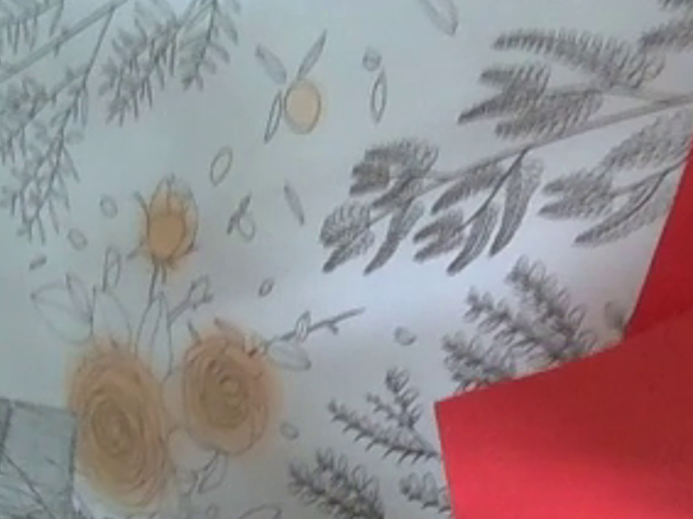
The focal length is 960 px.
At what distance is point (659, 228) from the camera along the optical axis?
14.4 cm

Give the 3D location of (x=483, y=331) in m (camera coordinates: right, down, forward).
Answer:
(0.024, 0.013, 0.166)

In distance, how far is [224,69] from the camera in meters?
0.202

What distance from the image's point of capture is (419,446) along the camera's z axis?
17.7 centimetres

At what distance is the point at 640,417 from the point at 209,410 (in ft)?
0.354

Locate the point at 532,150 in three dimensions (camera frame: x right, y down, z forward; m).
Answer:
(0.030, -0.018, 0.157)

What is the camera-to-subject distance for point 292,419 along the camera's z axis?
7.78 inches

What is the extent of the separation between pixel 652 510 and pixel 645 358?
0.023 metres

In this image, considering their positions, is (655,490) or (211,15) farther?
(211,15)

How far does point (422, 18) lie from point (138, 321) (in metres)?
0.102

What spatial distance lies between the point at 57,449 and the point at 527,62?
93 mm

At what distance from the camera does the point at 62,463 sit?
0.125 metres

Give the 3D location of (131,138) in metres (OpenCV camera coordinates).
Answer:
(-0.048, -0.027, 0.223)

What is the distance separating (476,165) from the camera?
16.4cm

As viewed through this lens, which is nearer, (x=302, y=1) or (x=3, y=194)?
(x=302, y=1)

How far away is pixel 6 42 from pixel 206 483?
12.2 centimetres

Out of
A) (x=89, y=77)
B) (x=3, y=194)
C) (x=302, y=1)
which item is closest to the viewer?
(x=302, y=1)

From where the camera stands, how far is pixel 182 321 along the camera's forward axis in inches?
8.57

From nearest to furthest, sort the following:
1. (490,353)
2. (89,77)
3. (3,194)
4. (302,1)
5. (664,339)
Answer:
(664,339)
(490,353)
(302,1)
(89,77)
(3,194)

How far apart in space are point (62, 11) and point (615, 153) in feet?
0.476

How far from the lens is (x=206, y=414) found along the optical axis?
0.215 meters

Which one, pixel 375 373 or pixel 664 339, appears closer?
pixel 664 339

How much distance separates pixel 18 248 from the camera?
0.845ft
